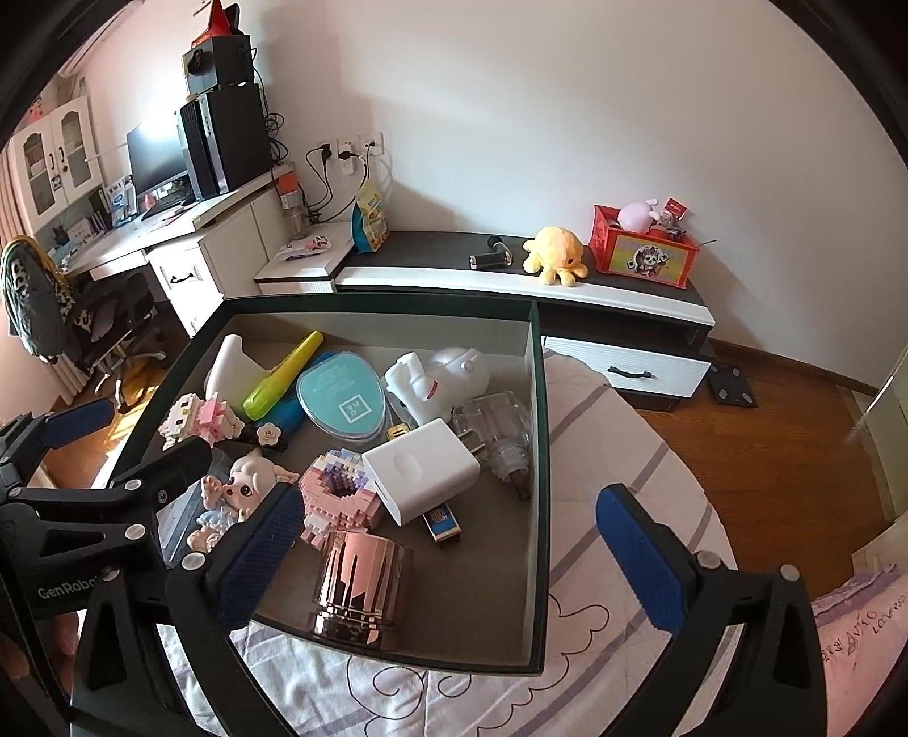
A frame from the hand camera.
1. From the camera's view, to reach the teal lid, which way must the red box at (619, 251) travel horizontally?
left
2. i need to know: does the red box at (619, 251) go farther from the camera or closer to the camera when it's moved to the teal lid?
closer
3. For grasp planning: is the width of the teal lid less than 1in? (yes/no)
no
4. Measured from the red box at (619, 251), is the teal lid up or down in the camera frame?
down
